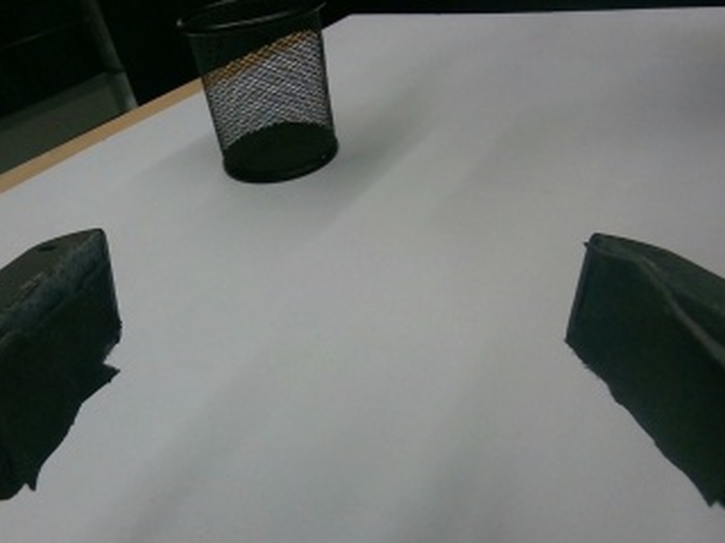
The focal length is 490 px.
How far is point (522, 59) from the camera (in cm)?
43.5
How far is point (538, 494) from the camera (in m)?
0.147
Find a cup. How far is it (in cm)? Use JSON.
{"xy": [252, 37], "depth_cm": 27.3}
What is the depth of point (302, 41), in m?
0.285
